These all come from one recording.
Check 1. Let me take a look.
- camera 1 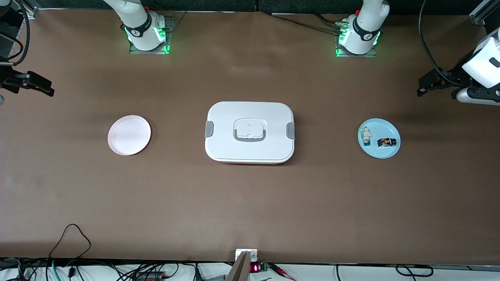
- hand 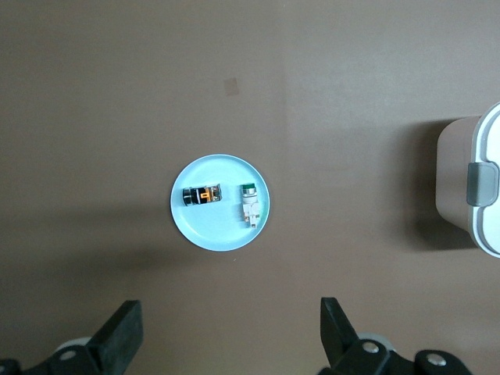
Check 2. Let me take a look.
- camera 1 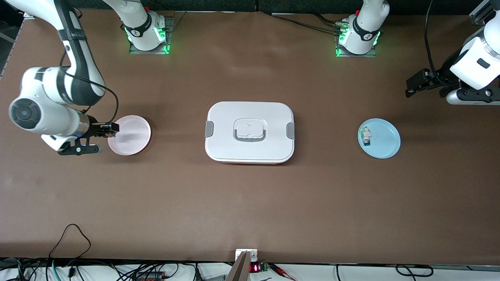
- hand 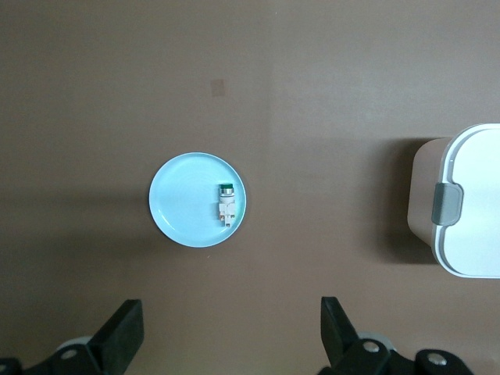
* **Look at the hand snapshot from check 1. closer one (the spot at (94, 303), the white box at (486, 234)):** The white box at (486, 234).
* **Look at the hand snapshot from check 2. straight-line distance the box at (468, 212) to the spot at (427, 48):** 31.7 centimeters.
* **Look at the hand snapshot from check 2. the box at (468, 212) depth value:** 45.2 centimeters.
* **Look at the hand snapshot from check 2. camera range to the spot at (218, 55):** 55.4 centimeters.
